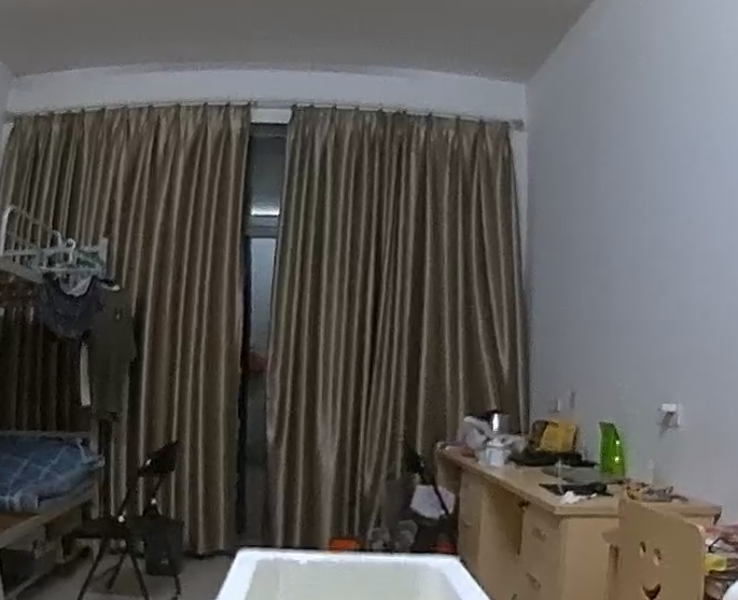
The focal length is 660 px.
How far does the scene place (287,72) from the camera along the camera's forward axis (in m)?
4.139

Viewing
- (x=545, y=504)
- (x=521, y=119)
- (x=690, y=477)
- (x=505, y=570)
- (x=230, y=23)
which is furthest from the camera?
(x=521, y=119)

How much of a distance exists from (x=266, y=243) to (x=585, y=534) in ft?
9.395

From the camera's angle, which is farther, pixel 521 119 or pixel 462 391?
pixel 521 119

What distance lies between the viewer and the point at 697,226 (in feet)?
7.001

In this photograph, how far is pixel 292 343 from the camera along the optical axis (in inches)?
149.63

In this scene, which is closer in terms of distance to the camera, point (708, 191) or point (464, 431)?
point (708, 191)

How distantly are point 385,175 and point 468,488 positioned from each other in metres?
2.000

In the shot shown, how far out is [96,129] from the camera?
12.882 feet

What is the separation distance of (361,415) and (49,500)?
179.5 cm

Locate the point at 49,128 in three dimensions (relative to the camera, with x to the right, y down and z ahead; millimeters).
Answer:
(-2055, -1226, 3915)

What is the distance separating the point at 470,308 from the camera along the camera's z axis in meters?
3.948

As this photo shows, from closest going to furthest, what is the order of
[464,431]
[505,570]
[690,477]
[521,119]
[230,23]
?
[690,477], [505,570], [464,431], [230,23], [521,119]

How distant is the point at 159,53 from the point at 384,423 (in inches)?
108.74

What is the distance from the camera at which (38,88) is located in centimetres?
398.7

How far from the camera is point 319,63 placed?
13.654 ft

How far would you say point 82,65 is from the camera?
3.978m

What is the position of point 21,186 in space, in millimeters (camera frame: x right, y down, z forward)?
(-2202, -841, 3833)

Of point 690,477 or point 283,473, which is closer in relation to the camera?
point 690,477

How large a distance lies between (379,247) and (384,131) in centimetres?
75.2

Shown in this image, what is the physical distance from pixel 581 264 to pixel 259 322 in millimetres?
1928

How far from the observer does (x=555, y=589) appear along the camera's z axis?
1.746 m

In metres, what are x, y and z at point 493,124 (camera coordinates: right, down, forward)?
(0.779, -1.161, 4.156)
